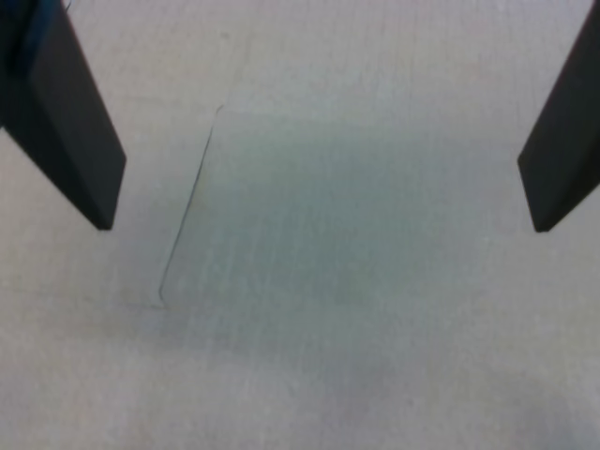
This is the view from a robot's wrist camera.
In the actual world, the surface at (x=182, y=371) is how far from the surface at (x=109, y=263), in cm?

4.2 centimeters

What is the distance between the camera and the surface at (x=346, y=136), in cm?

20.7 centimeters

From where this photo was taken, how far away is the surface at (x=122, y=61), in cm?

22.6 centimeters

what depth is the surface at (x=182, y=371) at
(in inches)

6.2 inches

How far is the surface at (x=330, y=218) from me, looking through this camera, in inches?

7.3 inches

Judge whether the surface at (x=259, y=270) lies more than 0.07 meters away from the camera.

yes

